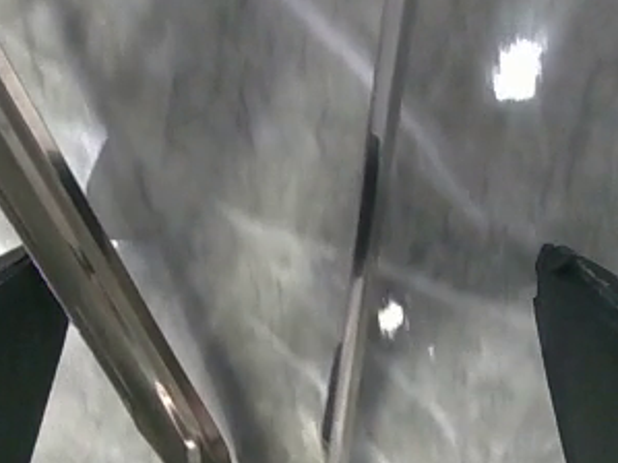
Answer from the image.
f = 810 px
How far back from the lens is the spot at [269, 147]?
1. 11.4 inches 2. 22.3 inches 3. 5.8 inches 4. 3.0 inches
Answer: 3
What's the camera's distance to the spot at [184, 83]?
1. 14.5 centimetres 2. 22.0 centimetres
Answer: 1
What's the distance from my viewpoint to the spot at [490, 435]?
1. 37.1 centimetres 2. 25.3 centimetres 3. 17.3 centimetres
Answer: 3
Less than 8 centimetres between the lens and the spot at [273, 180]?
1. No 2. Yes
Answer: 1
